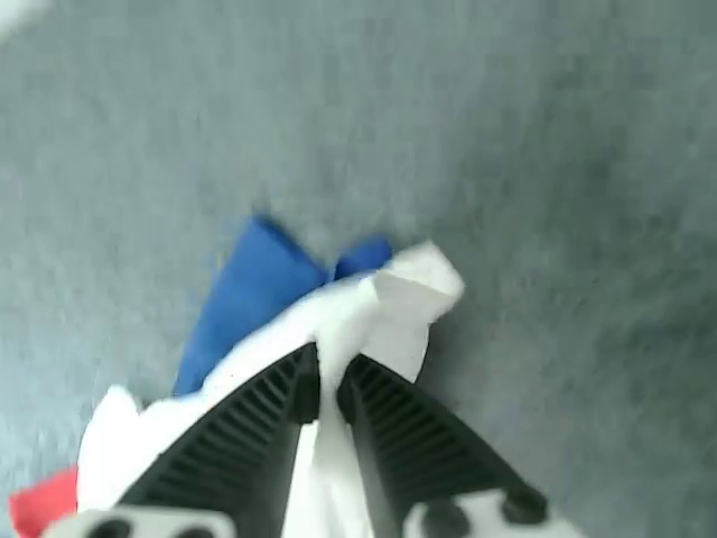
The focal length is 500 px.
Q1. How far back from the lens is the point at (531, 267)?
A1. 0.250 metres

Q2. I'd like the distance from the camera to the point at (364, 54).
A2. 0.284 metres

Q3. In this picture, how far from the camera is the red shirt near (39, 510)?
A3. 0.319 metres

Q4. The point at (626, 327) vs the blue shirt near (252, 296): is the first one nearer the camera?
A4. Yes

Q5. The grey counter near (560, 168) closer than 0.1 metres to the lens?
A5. No

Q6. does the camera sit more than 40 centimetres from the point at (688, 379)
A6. No

